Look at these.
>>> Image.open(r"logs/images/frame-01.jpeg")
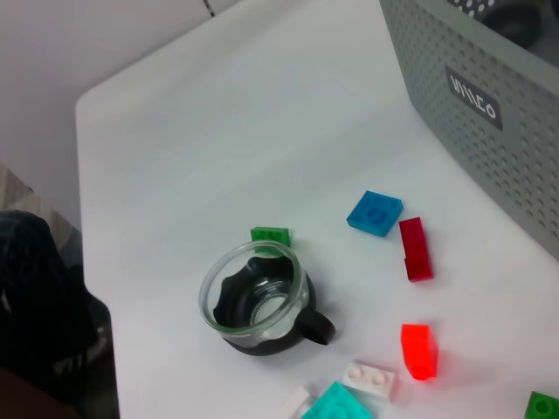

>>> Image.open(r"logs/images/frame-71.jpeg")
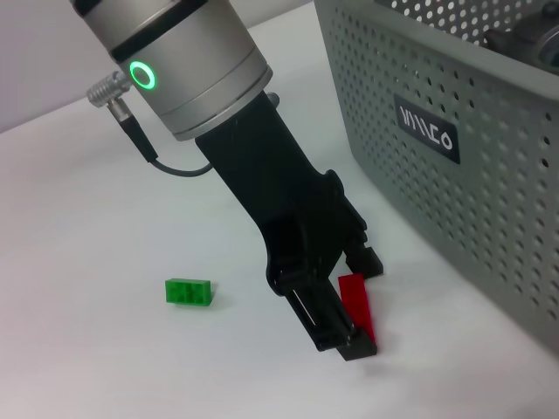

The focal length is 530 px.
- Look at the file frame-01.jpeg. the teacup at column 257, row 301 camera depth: 15.7 inches.
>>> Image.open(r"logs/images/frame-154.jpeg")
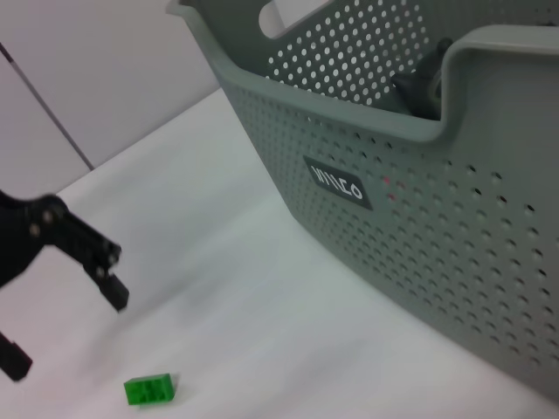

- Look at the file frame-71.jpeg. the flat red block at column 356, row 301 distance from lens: 12.6 inches.
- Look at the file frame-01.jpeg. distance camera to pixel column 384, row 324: 14.0 inches.
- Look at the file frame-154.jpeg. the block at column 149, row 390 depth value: 14.0 inches.
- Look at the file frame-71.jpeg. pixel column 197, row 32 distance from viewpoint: 8.4 inches.
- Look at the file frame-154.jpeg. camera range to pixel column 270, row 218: 18.4 inches.
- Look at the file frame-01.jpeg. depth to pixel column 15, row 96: 29.7 inches.
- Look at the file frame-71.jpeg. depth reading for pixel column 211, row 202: 18.0 inches.
